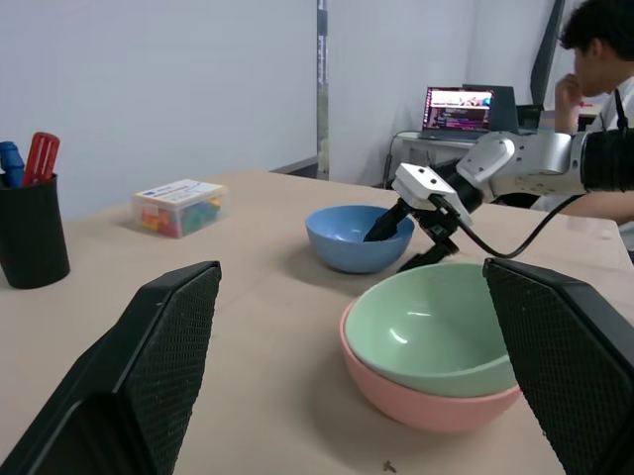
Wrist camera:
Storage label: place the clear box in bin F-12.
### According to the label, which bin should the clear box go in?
The clear box should go in bin F-12.

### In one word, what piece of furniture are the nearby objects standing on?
Table

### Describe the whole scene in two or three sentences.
Several bowls sit on a beige surface, with a green one nested in a pink one and a blue one further back, where another robot arm's gripper is reaching. A dark cup holding red and blue items and a clear box of colourful pieces are on the left. In the background there is an open laptop, and a person sits at the right edge.

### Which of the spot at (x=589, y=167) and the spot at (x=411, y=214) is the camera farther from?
The spot at (x=411, y=214).

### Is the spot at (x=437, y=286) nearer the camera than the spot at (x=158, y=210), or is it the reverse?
The spot at (x=437, y=286).

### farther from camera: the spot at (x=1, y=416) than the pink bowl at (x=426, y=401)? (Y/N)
Y.

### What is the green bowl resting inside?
The pink bowl

